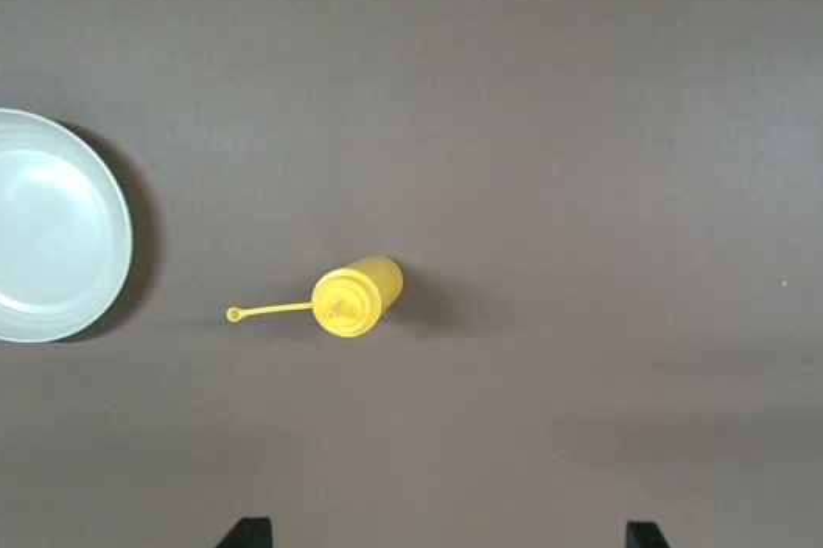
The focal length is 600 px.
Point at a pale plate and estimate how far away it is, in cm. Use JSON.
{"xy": [63, 238], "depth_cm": 53.4}
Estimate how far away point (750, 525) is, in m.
0.598
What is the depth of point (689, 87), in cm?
53.0
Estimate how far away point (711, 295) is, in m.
0.560
